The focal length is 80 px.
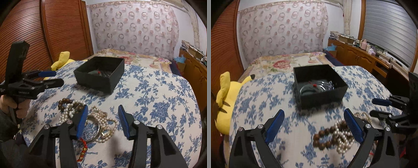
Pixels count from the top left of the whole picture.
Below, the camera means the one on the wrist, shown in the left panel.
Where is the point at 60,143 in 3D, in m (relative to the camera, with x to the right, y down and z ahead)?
(-0.034, 0.045, 0.045)

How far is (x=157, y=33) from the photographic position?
123.6cm

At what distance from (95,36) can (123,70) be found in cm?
224.0

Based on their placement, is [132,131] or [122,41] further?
[122,41]

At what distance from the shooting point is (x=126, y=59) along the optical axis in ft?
3.639

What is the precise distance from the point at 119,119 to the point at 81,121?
0.101 metres

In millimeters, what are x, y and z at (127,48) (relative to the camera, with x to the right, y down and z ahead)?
(652, -1013, 1867)

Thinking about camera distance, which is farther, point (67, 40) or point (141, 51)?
point (141, 51)

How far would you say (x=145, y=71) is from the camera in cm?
28.3

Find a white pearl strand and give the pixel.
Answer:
(70, 111)

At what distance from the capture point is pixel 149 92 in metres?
0.202

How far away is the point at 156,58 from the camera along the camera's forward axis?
3.467 ft

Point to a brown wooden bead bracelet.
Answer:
(65,103)

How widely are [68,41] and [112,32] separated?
1366 millimetres

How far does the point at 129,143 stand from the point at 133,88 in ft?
0.506

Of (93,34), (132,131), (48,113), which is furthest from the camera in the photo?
(93,34)

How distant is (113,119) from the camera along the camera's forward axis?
15.9cm

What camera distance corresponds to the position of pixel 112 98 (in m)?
0.207

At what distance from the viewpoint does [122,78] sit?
0.270 metres
